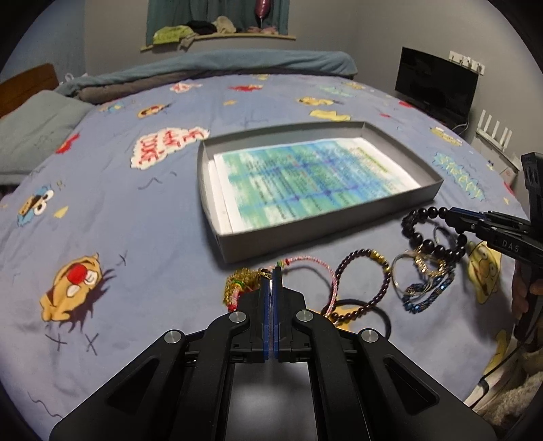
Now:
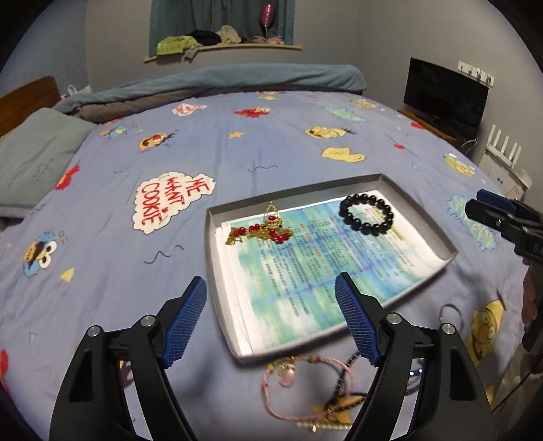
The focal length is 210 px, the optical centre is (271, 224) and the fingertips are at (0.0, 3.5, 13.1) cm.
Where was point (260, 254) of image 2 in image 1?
[248, 175]
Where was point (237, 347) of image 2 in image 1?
[218, 230]
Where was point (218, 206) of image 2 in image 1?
[211, 138]
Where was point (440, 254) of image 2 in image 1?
[425, 184]
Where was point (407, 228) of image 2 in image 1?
[391, 164]
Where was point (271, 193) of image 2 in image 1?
[261, 129]
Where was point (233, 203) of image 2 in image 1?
[225, 136]
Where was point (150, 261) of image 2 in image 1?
[144, 186]
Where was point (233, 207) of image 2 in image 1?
[226, 139]
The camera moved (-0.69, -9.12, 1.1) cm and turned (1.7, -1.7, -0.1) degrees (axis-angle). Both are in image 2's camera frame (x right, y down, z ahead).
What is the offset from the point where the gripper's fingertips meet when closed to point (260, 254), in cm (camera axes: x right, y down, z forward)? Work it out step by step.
In image 1: (248, 175)
Lens distortion: small
With the camera's turn undone = (248, 175) rotated by (-1.7, 1.7, 0.1) degrees = (254, 182)
Disparity in y = 182 - 254 = -72 px
Pixels from centre = 182 - 224 = -42 px
Depth = (focal length * move down - pixels from centre * move ahead) / disparity = (210 * (-9.12) - (-42) * 1.1) / (-72) = (-1915.2 - (-46.2)) / (-72) = -1869 / (-72) = 26.0 cm
Right of the camera: about -1.4 cm
Down from the camera: about 3.9 cm
Offset = (right, down, depth) - fingertips = (-1.4, 3.9, 26.0) - (0.0, 3.5, 13.1) = (-1.4, 0.4, 12.9) cm
Between the fingers? no
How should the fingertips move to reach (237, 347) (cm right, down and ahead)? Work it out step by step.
In image 1: (218, 230)
Lens distortion: too large to triangulate
Estimated depth: about 16.0 cm
Right of the camera: about -3.0 cm
Down from the camera: about 10.9 cm
Offset = (right, down, depth) - fingertips = (-3.0, 10.9, 16.0) - (0.0, 3.5, 13.1) = (-3.0, 7.4, 2.9) cm
Between the fingers? no
